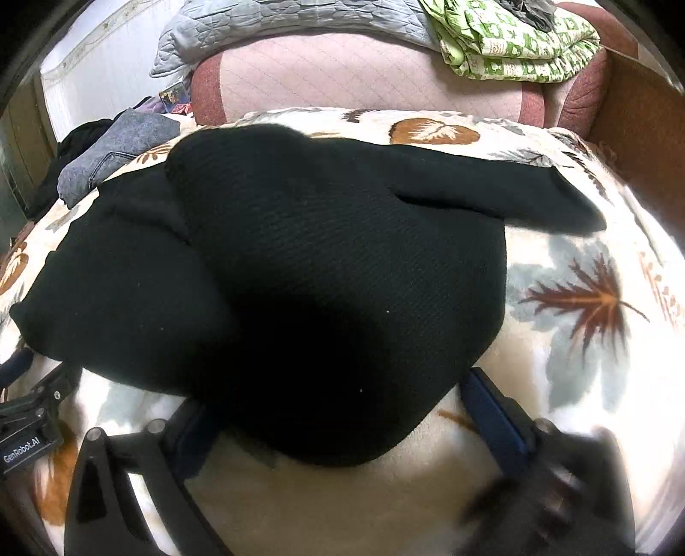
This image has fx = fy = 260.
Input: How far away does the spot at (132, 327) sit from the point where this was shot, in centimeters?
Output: Approximately 10.5 centimeters
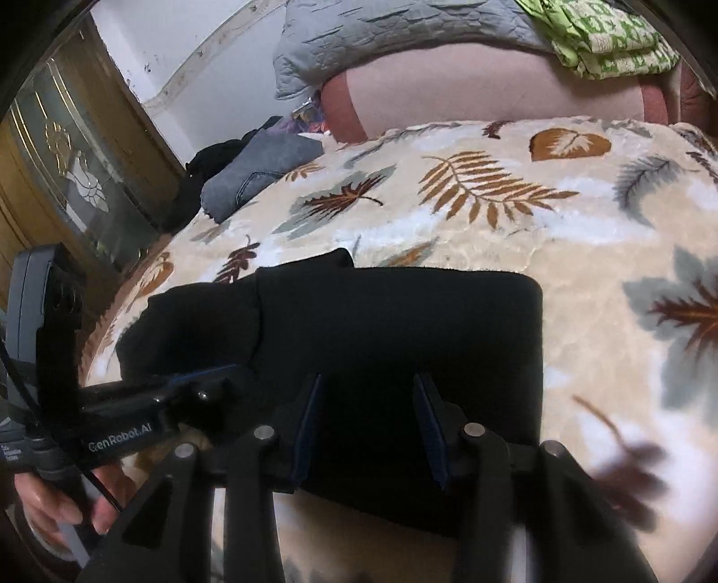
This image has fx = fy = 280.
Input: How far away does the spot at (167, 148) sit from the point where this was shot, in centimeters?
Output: Approximately 84.4 centimeters
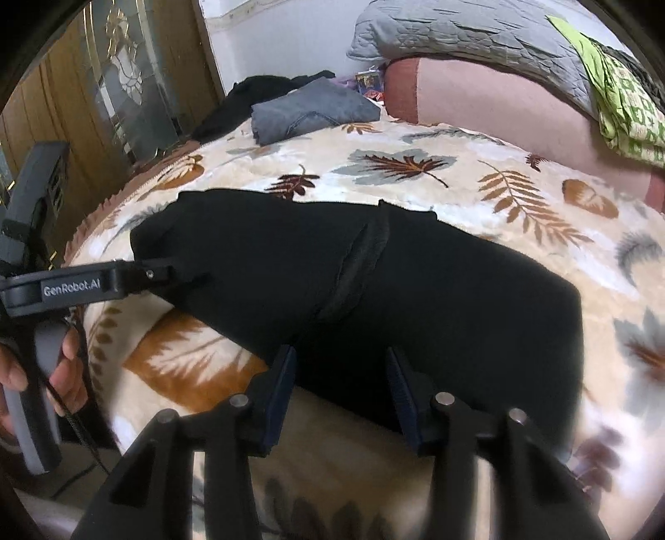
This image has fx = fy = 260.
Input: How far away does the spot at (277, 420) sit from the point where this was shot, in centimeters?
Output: Approximately 7.6 centimeters
